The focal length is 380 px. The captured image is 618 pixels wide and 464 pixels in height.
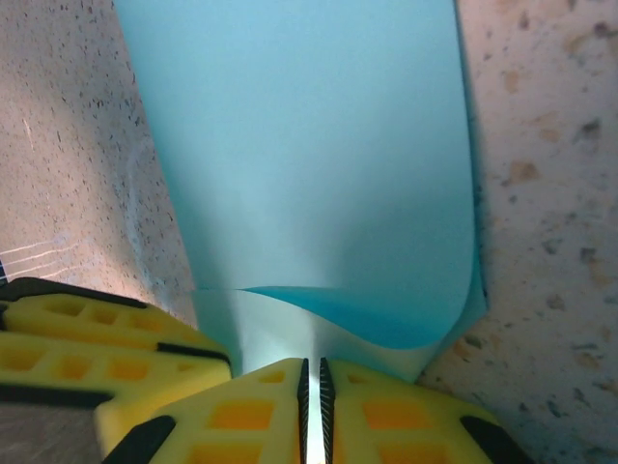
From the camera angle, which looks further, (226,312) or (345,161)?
(226,312)

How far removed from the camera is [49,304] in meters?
0.109

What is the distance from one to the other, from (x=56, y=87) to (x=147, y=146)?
0.085 metres

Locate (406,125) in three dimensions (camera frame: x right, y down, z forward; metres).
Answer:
(0.016, -0.018, 0.062)

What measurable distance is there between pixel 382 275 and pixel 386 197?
16 millimetres

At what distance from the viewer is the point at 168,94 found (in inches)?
4.24

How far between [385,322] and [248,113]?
0.055 m

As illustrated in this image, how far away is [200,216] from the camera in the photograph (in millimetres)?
115

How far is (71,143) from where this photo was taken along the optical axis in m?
0.178

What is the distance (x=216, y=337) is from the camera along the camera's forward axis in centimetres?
13.0

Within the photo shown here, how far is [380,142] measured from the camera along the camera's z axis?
2.59 inches

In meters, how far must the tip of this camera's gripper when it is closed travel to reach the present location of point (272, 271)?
0.028

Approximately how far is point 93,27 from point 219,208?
0.276 feet

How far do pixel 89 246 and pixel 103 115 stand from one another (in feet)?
0.295

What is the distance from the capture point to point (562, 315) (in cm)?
5.4

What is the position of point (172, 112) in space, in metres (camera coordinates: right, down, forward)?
(-0.040, -0.036, 0.109)

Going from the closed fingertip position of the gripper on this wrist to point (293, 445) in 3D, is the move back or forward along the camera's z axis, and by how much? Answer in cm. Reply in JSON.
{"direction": "back", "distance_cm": 3.6}

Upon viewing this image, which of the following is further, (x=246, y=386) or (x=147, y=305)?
(x=147, y=305)

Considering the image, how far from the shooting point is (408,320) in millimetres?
72

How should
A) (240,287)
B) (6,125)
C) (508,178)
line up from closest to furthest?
(508,178)
(240,287)
(6,125)

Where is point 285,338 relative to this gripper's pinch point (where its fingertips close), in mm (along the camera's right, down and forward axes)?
(-8, -7, 9)

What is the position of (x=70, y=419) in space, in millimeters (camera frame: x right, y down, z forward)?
(-48, 37, 75)

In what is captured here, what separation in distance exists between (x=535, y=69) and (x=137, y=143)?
12.2 centimetres

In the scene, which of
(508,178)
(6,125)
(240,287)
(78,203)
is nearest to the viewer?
(508,178)

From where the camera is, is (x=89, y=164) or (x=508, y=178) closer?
(x=508, y=178)

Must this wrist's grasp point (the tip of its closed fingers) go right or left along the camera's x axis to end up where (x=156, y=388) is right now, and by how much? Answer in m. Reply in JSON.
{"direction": "left", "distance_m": 0.037}

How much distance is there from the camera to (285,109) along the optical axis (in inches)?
3.10
